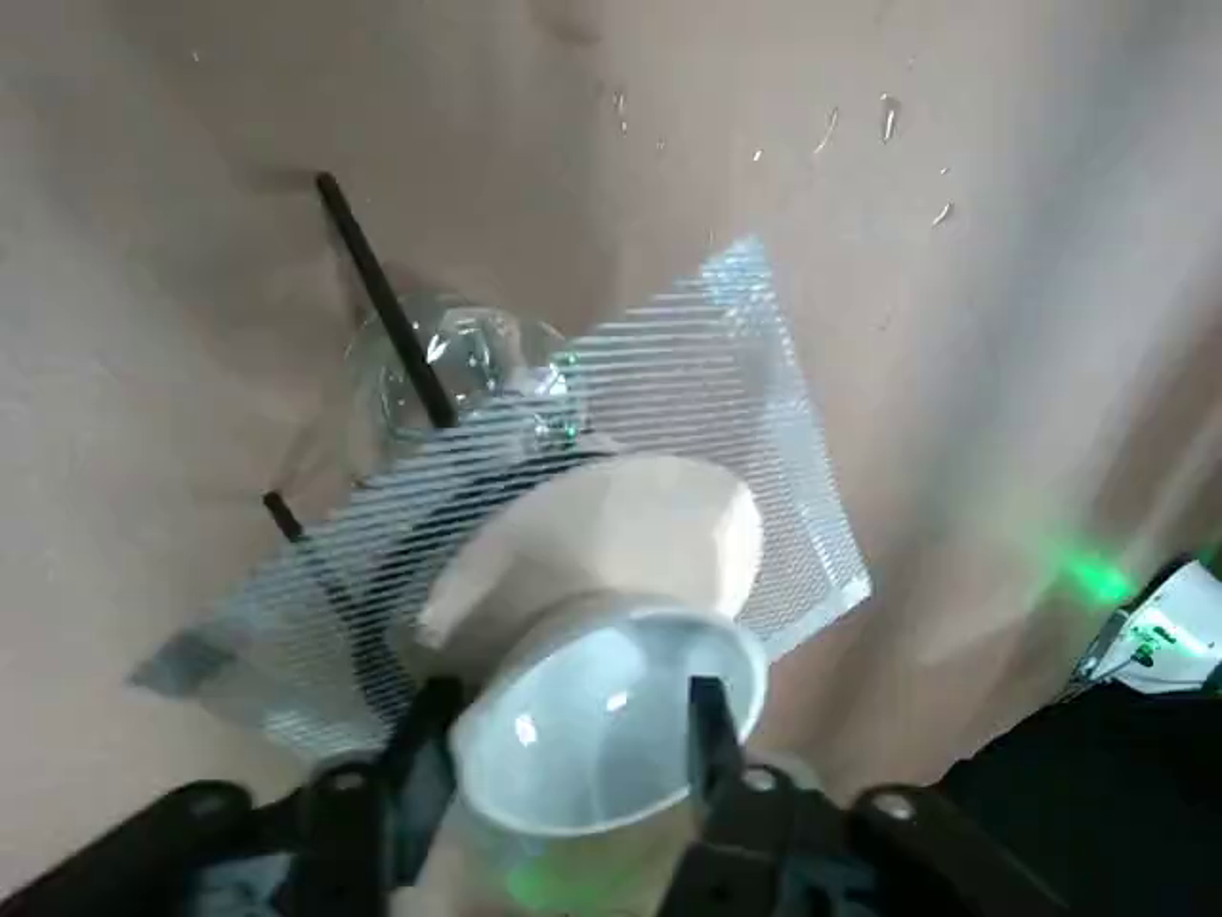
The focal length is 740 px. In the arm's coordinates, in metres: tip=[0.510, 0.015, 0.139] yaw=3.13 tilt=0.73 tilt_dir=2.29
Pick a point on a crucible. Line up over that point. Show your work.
Crucible: at (606, 648)
Going straight down, the gripper lands at: (575, 709)
Gap right in the image ≈ 0.007 m
Gap up in the image ≈ 0.017 m
Image right, in the arm's axes = (cos(yaw), sin(yaw)) = (cos(3.13), sin(3.13)) = (-1.000, 0.012)
Image up, in the arm's axes = (-sin(yaw), cos(yaw)) = (-0.012, -1.000)
Move = gap right * image right + gap up * image up = 0.007 * (-1.000, 0.012) + 0.017 * (-0.012, -1.000) = (-0.007, -0.017) m
Target = tip + move = (0.510, 0.015) + (-0.007, -0.017) = (0.503, -0.002) m
Length of the move = sqrt((-0.007)^2 + (-0.017)^2) = 0.018 m
Already lined up (within 0.02 m)? 0.018 < 0.02, so yes
